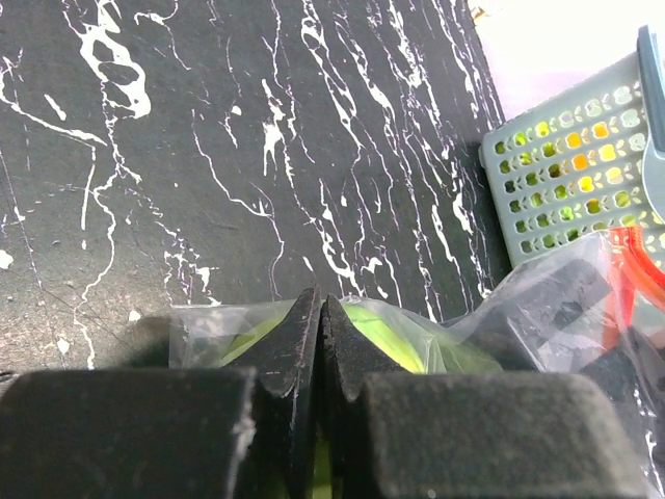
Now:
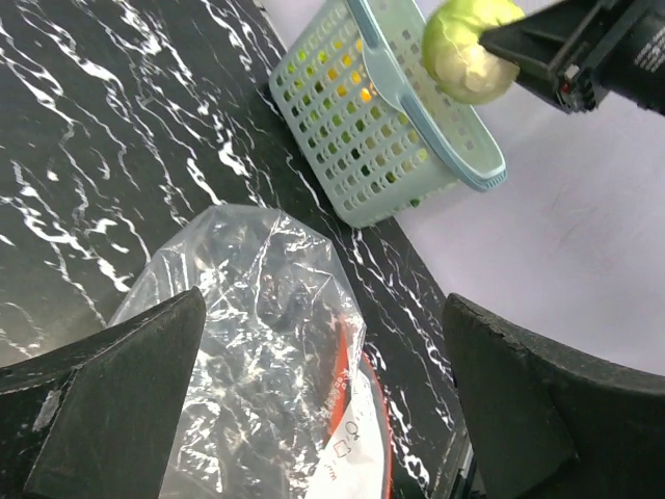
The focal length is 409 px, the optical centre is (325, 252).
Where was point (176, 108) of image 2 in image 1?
[427, 148]
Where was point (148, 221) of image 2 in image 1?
[402, 267]
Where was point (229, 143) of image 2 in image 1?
[460, 195]
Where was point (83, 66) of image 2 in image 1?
[371, 89]
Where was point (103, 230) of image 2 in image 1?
[372, 269]
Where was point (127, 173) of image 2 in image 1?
[392, 210]
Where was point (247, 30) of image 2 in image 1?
[477, 76]
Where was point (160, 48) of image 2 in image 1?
[420, 82]
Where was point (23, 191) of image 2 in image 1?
[323, 213]
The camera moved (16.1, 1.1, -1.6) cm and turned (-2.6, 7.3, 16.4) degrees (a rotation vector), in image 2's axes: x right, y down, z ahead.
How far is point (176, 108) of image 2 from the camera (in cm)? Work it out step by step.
Match in image 1: (427, 148)
Lens distortion: small
Without the rotation = (427, 148) rotated by (2.6, -7.3, -16.4) degrees = (339, 113)
Shift in x = 339 − 176 = 163 px
Pixels from centre = 339 − 325 = 14 px
Depth = (focal length × move right − pixels from centre × move ahead) ÷ shift = (409 × 16.1 − 14 × (-1.6)) ÷ 163 = (6584.9 − (-22.4)) ÷ 163 = 6607.3 ÷ 163 = 40.5 cm
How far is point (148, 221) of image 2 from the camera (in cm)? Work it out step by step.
Match in image 1: (402, 267)
Lens distortion: small
Without the rotation = (402, 267) rotated by (2.6, -7.3, -16.4) degrees = (348, 234)
Shift in x = 348 − 148 = 200 px
Pixels from centre = 348 − 325 = 23 px
Depth = (focal length × move right − pixels from centre × move ahead) ÷ shift = (409 × 16.1 − 23 × (-1.6)) ÷ 200 = (6584.9 − (-36.8)) ÷ 200 = 6621.7 ÷ 200 = 33.1 cm
